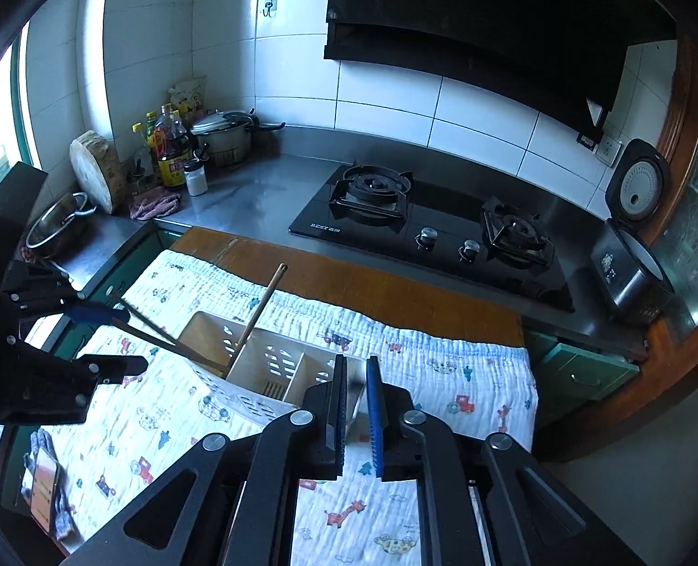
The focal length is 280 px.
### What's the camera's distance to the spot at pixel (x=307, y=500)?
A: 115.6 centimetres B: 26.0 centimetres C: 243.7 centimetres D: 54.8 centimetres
B: 26.0 centimetres

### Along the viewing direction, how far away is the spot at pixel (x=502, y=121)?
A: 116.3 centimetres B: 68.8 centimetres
B: 68.8 centimetres

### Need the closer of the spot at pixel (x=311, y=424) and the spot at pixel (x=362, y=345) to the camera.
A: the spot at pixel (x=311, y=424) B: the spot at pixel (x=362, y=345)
A: the spot at pixel (x=311, y=424)

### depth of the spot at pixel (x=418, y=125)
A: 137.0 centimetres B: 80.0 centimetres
B: 80.0 centimetres

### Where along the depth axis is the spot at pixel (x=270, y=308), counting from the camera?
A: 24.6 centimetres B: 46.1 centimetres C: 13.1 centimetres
B: 46.1 centimetres

